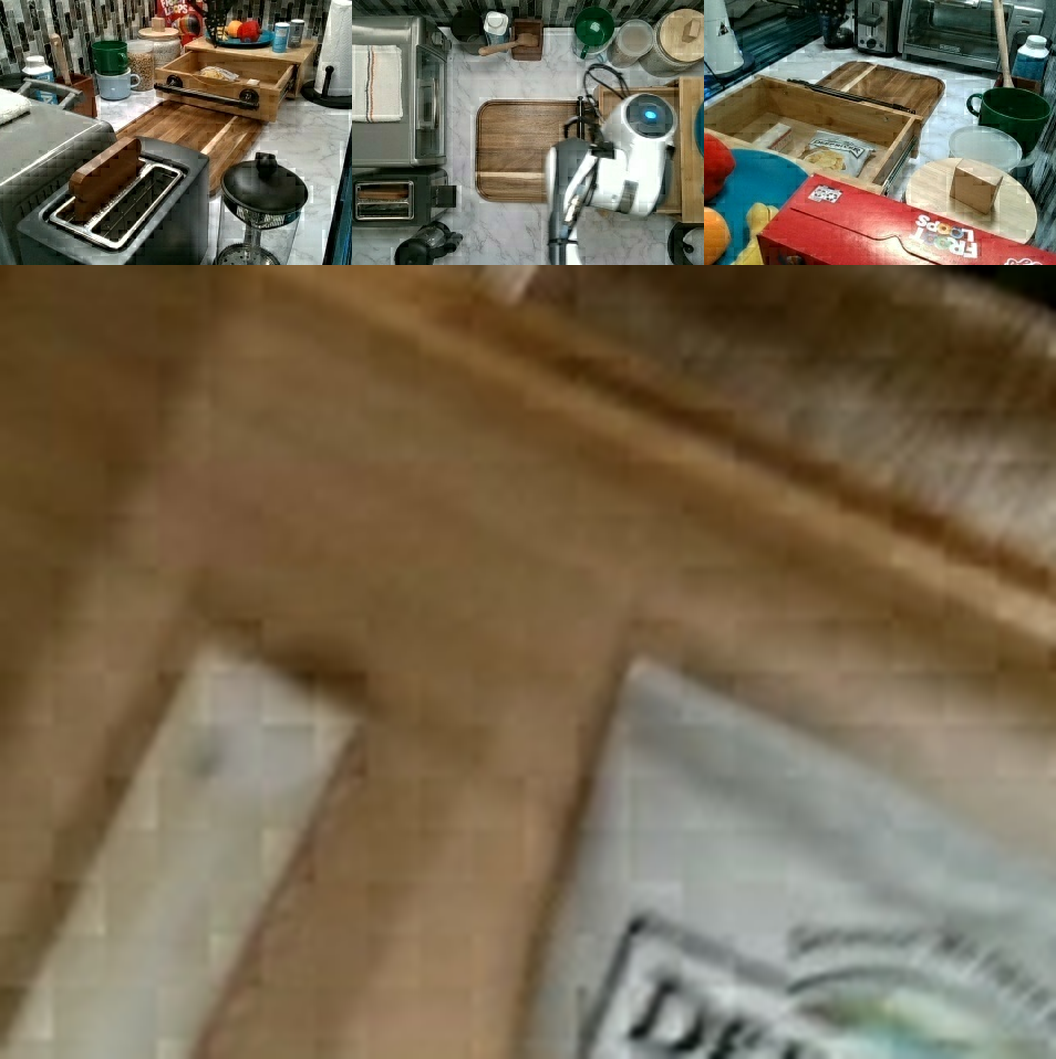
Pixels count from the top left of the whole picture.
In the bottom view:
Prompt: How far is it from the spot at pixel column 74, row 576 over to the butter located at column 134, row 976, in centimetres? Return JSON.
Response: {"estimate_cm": 8.1}

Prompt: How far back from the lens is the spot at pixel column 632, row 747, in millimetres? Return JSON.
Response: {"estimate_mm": 354}

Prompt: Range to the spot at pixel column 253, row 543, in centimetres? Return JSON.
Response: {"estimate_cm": 37.8}

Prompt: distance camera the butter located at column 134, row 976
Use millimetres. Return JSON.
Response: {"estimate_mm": 345}

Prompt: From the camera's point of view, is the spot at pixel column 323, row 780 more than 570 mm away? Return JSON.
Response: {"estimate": false}

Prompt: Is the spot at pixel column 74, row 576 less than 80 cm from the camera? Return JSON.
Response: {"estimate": true}

